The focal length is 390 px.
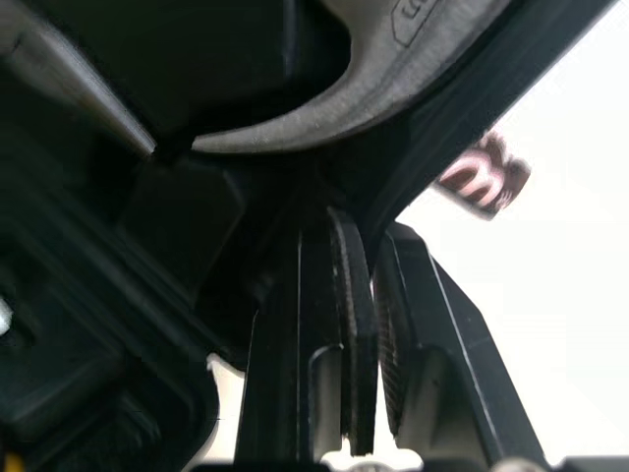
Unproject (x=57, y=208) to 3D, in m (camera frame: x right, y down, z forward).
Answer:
(-0.078, -0.010, 0.115)

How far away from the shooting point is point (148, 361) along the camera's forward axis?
0.369 feet

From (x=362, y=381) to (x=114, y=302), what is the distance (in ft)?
0.279

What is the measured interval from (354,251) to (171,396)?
77mm

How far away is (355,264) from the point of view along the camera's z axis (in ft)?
0.220

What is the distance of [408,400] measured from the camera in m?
0.063

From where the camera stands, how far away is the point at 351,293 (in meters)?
0.064

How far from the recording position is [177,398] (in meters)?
0.109

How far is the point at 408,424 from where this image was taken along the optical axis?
0.064 meters

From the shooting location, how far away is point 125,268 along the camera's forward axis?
114 mm

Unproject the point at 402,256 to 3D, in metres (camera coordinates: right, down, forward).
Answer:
(0.016, 0.003, 0.069)

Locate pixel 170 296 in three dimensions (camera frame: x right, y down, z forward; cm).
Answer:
(-4.3, 1.6, 11.2)

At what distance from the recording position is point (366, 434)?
61mm

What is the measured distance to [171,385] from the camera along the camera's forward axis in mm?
111

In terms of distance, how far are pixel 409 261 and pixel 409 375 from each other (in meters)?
0.019
